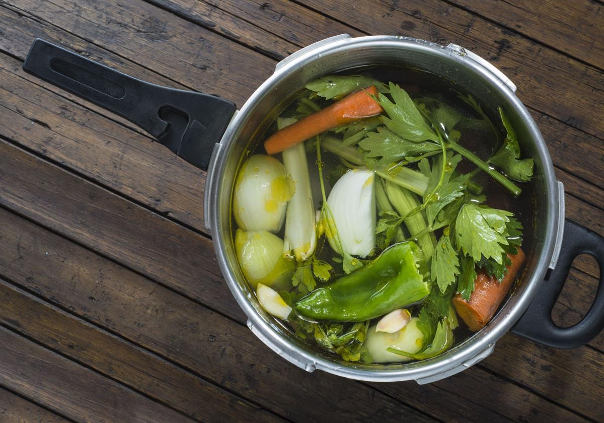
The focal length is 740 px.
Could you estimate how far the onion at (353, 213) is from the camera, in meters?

The depth is 0.525 m.

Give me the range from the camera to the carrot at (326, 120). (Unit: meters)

Close to 0.527 m.

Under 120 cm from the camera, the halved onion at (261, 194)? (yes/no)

Yes

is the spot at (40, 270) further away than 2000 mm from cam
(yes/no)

No

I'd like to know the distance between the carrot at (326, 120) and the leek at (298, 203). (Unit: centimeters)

Straight line: 6.3 cm.

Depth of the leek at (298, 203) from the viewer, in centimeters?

About 53.8 cm from the camera.

